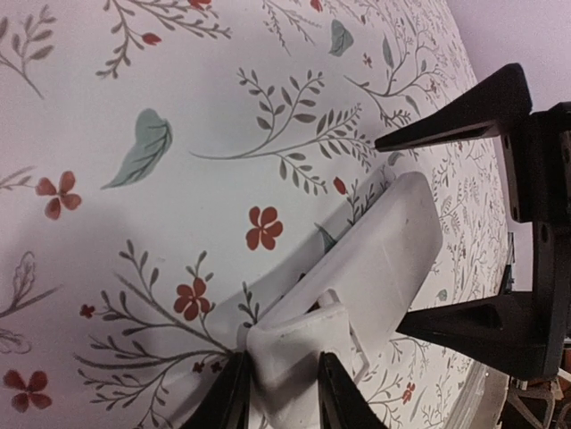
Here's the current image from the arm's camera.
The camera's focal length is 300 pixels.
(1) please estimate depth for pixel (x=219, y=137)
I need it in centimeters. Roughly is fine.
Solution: about 10 centimetres
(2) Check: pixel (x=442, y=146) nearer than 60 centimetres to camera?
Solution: yes
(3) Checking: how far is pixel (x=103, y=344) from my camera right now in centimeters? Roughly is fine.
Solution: about 7 centimetres
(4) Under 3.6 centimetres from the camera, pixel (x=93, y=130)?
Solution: no
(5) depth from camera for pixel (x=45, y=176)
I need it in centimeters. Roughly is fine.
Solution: about 6 centimetres
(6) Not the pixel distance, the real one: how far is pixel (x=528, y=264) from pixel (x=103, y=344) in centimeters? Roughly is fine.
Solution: about 78 centimetres
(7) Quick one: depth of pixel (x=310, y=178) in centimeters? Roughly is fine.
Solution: about 13 centimetres
